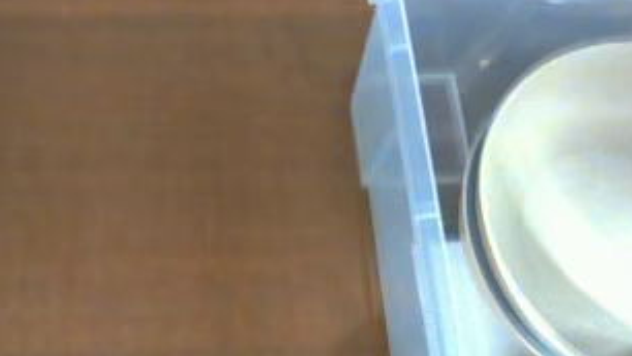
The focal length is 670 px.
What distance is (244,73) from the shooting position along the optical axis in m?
0.462

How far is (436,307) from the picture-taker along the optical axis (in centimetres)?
28.1

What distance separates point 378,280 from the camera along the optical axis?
16.61 inches

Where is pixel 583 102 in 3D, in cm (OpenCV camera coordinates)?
(15.4, -4.3, 43.3)

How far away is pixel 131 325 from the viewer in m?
0.385

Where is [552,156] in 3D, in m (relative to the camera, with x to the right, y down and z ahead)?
(0.140, -0.012, 0.440)

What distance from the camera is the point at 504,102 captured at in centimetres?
39.2

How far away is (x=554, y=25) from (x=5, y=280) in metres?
0.363

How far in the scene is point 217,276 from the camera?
0.407 m

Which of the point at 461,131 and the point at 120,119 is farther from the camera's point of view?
the point at 461,131

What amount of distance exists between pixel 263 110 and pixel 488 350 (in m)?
0.206

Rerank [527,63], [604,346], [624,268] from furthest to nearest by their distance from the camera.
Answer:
[527,63]
[624,268]
[604,346]

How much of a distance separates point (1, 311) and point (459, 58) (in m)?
0.328

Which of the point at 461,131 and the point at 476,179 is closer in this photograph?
the point at 476,179

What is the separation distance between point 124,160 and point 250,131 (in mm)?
85

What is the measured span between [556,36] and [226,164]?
0.214 metres

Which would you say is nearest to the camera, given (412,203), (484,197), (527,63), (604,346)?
(412,203)

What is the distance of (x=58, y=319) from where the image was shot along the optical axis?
1.243 feet

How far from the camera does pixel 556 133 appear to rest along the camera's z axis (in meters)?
0.437

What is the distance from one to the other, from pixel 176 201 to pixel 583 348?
248 mm

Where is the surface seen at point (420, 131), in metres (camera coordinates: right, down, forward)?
(0.044, -0.020, 0.311)

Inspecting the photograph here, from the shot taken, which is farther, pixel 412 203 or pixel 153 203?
pixel 153 203

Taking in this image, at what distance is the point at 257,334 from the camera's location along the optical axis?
39.8 centimetres
